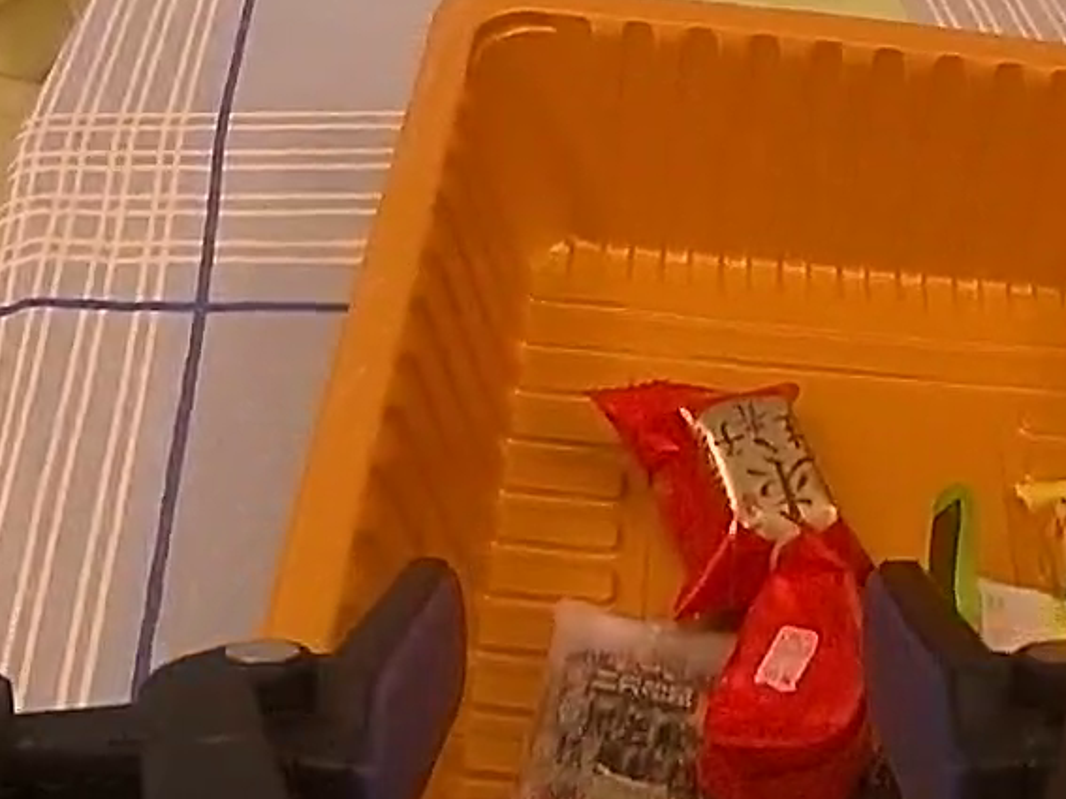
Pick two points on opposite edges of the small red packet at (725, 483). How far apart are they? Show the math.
Actual size ≈ 3.4 cm
Endpoints: (661, 509), (808, 452)
Size in pixels = sqrt((808 - 661)^2 + (509 - 452)^2) = 158 px
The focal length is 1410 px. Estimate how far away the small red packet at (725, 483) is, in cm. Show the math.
Distance from the camera = focal length * actual size / size in pixels = 1410 * 3.4 / 158 = 30.3 cm
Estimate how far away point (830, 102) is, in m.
0.37
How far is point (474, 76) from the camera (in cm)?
34.2
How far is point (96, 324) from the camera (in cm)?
35.2
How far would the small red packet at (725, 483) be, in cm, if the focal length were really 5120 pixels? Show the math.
Distance from the camera = focal length * actual size / size in pixels = 5120 * 3.4 / 158 = 110.2 cm
